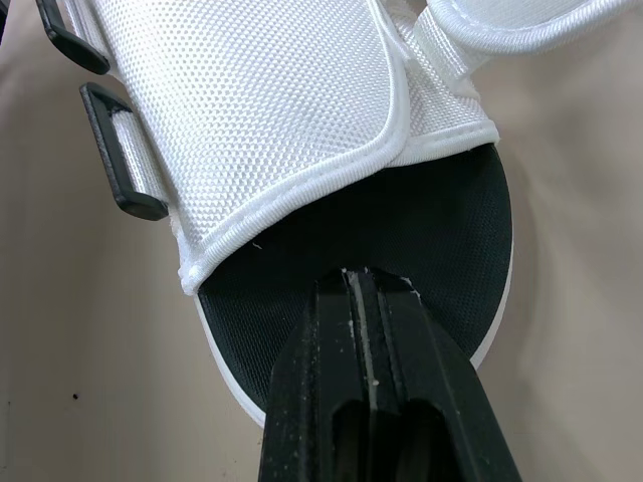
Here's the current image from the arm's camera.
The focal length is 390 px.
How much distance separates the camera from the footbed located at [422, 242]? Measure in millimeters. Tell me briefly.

The footbed located at [422, 242] is at a depth of 109 mm.

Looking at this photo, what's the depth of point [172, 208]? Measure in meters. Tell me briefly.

In camera coordinates, point [172, 208] has a depth of 0.095 m.

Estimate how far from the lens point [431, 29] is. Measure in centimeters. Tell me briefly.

From where the picture was taken, point [431, 29] is about 10.7 cm away.

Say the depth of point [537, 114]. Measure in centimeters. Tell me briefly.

Point [537, 114] has a depth from the camera of 15.5 cm.

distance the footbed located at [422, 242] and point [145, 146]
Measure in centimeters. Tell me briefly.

Measured point to point, the footbed located at [422, 242] and point [145, 146] are 7.7 cm apart.

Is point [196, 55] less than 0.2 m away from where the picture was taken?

Yes

